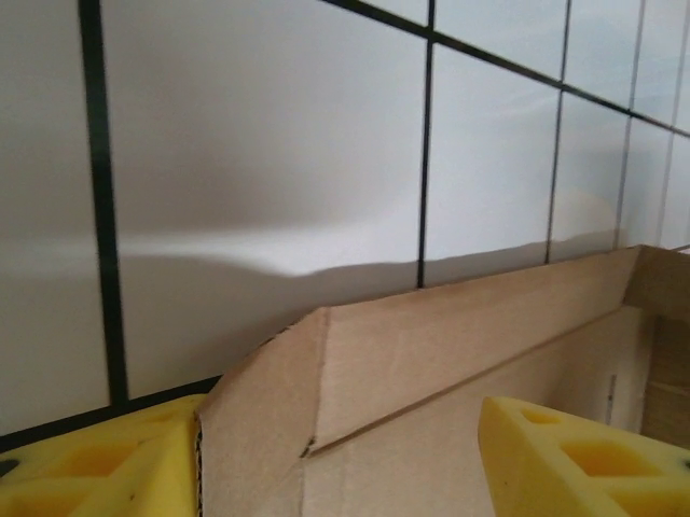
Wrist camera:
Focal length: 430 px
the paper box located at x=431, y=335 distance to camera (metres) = 0.154
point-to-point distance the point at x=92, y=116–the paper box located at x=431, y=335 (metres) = 0.121
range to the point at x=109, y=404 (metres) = 0.091
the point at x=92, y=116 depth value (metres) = 0.082
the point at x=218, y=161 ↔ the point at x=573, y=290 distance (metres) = 0.203
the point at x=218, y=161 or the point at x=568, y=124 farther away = point at x=568, y=124
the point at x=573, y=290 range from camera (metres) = 0.228
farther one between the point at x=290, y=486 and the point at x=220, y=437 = point at x=290, y=486
